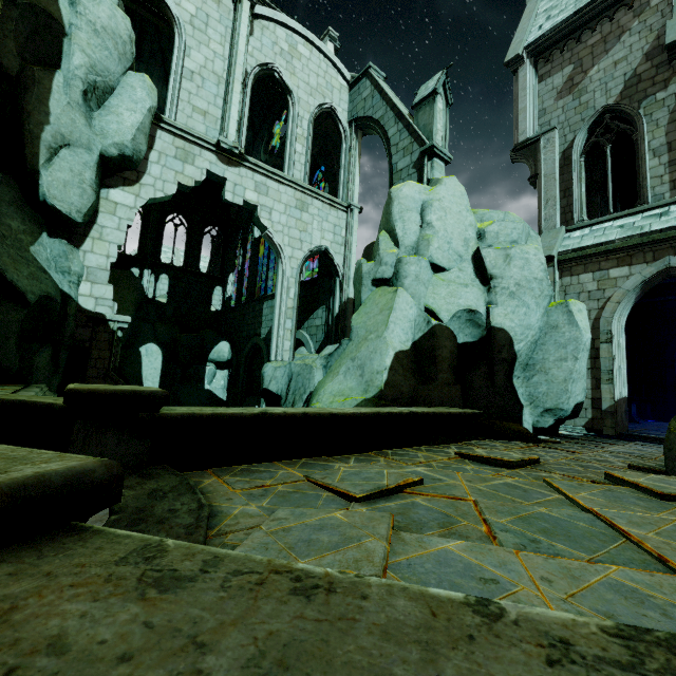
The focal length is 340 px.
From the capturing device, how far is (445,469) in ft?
16.9

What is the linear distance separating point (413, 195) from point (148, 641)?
11.6m

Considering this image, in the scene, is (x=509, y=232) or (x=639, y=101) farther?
(x=639, y=101)

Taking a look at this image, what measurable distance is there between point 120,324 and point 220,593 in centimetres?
1084

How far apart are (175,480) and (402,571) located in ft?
8.39

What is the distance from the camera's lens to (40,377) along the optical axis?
834 cm

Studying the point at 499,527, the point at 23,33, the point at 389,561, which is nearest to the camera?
the point at 389,561

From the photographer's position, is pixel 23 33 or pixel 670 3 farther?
pixel 670 3

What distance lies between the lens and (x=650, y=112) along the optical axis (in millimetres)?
11531

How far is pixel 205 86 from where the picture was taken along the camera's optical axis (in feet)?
39.5

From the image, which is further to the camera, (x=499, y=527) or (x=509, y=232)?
(x=509, y=232)

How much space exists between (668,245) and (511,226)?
14.8 feet

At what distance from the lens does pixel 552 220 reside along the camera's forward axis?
43.5 feet

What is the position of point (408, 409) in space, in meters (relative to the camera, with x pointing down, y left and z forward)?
(1.50, -1.48, 7.13)

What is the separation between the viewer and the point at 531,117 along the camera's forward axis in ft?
47.6

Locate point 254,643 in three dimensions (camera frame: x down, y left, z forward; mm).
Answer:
(573, 157, 634)

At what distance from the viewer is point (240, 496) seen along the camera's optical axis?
337 centimetres

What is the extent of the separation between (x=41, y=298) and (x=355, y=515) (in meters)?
9.40

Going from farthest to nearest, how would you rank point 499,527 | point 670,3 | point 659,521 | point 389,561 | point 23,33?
point 670,3 → point 23,33 → point 659,521 → point 499,527 → point 389,561

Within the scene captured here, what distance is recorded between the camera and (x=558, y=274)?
12383mm

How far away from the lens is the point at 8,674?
1.77 ft

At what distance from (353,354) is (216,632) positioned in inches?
352

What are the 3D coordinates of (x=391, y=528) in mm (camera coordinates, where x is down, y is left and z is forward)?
(1486, -416, 2635)
